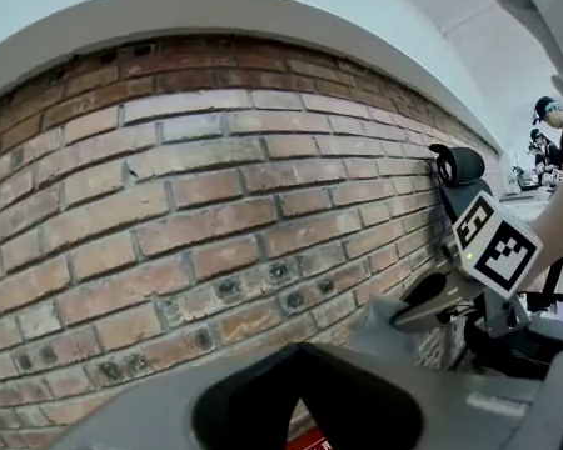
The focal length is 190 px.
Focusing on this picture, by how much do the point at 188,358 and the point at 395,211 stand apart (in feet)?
1.945

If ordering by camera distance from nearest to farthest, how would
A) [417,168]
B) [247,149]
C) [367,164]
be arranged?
[247,149], [367,164], [417,168]

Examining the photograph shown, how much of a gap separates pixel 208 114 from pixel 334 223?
32.7 cm

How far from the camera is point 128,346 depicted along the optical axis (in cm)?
21.6

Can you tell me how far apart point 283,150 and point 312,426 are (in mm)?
636

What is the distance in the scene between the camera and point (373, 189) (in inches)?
17.97

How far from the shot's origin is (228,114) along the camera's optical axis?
0.340m

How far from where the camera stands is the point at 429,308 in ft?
0.547

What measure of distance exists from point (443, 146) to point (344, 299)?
59.3cm

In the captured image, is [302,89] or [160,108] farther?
[302,89]

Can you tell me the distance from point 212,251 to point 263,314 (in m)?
0.140

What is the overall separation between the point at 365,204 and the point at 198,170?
373 mm

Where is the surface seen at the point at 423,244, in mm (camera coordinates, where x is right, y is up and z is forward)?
(466, -51, 527)

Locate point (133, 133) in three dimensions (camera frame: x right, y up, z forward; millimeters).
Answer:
(-252, 165, 271)

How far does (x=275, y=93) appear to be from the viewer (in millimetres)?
388

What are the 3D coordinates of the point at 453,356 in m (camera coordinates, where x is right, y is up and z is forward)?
(0.875, -0.637, 0.591)

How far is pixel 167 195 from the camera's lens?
28.1 cm

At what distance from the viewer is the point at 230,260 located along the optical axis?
303 mm

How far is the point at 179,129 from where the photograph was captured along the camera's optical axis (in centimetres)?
30.2

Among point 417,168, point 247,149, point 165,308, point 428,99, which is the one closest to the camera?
point 165,308

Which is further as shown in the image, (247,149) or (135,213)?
(247,149)

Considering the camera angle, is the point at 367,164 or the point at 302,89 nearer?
the point at 302,89

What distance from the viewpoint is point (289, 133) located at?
0.385 metres
